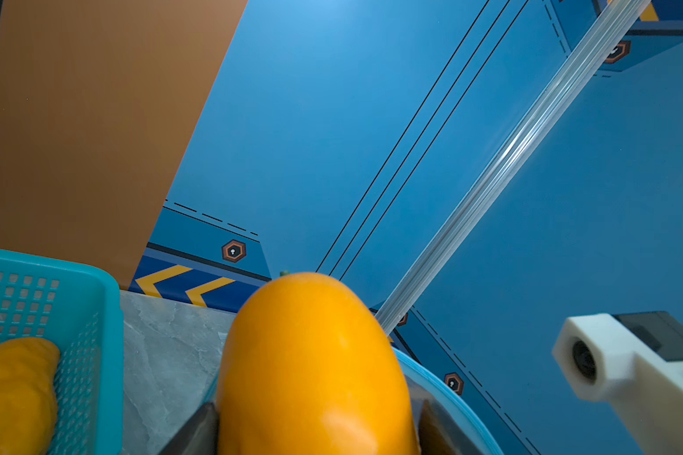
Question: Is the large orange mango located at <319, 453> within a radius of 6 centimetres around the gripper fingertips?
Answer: Yes

